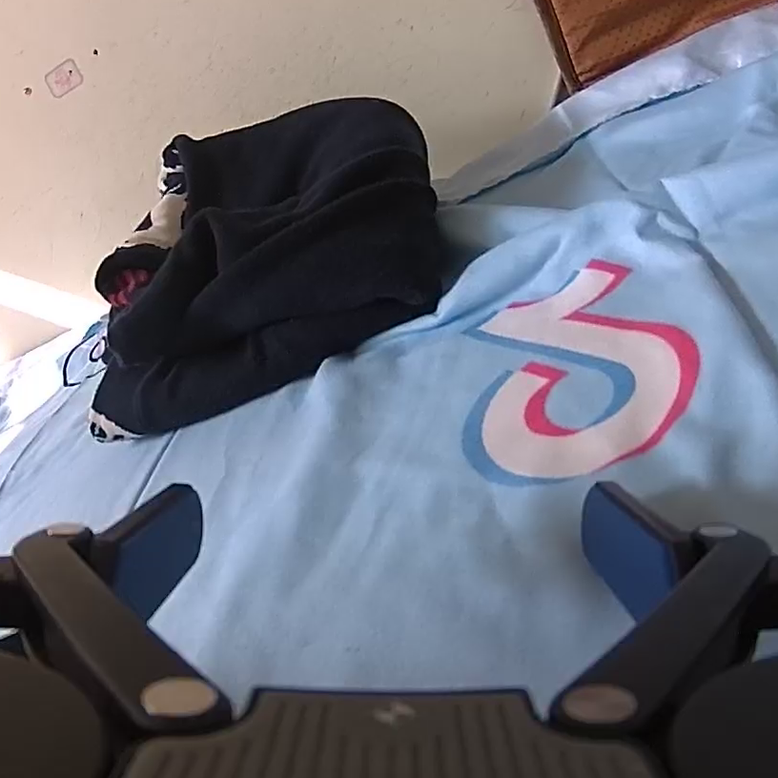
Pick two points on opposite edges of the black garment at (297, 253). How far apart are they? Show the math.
Actual span ≈ 13.6 cm
Edge pixels: (137, 292), (435, 221)
Span in pixels = √((435 − 137)² + (292 − 221)²) = 306 px
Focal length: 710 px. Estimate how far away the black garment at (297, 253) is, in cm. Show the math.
Depth = focal length × actual span ÷ span in pixels = 710 × 13.6 ÷ 306 = 31.6 cm
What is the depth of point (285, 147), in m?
0.402
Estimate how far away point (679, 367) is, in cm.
18.3
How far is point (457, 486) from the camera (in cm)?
19.1
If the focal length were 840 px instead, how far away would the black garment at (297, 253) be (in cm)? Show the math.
Depth = focal length × actual span ÷ span in pixels = 840 × 13.6 ÷ 306 = 37.3 cm
